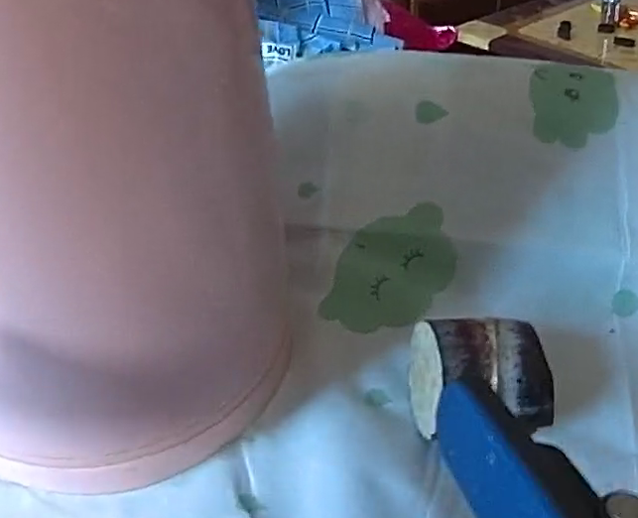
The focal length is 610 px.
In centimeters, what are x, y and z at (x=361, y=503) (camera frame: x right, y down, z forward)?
(1.5, 7.0, 16.7)

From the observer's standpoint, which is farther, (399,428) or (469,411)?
(399,428)

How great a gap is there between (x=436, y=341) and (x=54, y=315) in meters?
0.105

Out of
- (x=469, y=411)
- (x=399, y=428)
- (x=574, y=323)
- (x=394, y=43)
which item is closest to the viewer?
(x=469, y=411)

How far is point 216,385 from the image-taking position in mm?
172

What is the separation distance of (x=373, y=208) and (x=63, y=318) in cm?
14.6

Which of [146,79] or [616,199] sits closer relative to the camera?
[146,79]

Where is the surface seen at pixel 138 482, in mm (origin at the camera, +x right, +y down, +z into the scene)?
(-51, 68, 168)

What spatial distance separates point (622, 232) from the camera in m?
0.232

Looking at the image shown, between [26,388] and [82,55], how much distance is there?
0.089m

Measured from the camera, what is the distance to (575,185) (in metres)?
0.241

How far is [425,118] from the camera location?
0.257 m

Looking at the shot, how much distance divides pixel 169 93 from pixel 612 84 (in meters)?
0.221

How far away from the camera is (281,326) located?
7.84 inches

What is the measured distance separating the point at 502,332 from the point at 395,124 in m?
0.118

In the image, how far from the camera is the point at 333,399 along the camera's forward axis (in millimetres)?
199

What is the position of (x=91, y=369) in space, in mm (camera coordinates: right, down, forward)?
(-57, 29, 146)

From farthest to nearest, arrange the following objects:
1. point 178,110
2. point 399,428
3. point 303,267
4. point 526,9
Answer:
point 526,9 → point 303,267 → point 399,428 → point 178,110

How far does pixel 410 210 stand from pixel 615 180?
9.3cm

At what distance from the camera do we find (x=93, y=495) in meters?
0.166

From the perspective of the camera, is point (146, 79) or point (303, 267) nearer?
point (146, 79)

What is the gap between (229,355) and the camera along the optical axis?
0.173 meters

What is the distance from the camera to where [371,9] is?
1.374 m
